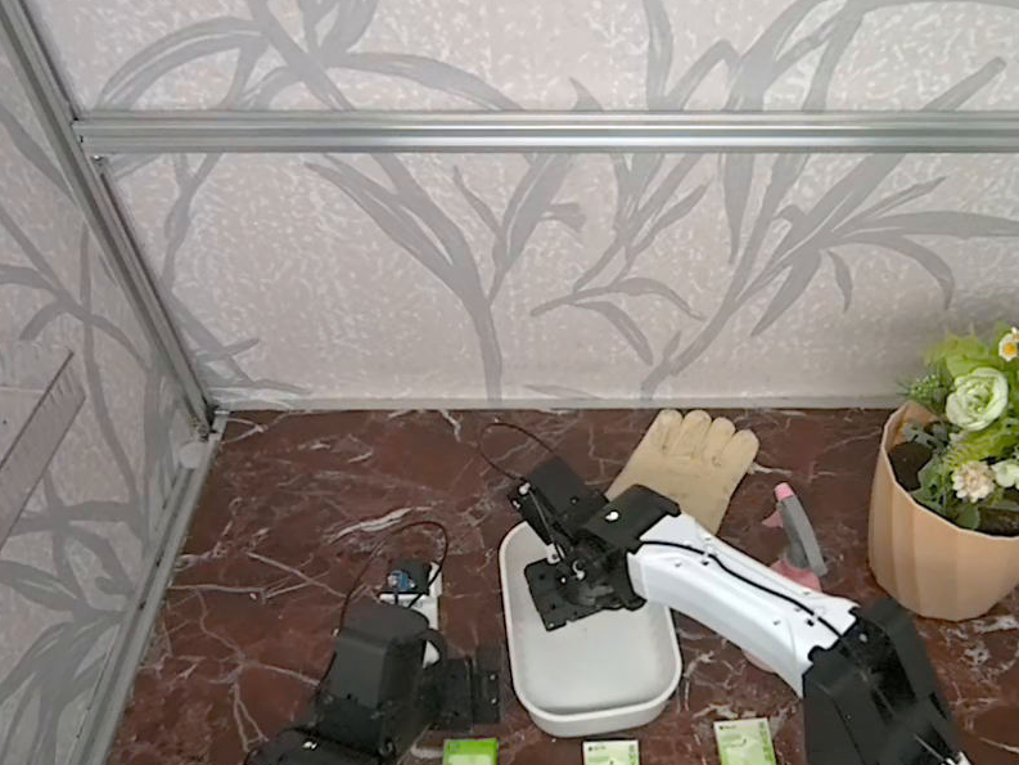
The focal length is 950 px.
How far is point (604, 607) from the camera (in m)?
0.922
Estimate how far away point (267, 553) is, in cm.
108.8
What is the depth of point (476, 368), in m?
1.230
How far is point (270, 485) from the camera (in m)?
1.154
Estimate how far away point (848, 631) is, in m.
0.640
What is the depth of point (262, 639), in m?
1.014
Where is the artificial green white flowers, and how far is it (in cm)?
(979, 422), 86.0 cm
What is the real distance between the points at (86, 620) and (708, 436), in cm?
74.0
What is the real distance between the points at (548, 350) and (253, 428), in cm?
39.1
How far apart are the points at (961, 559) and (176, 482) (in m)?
0.948
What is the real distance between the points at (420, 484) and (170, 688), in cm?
35.6
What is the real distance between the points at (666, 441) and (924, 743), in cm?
59.2
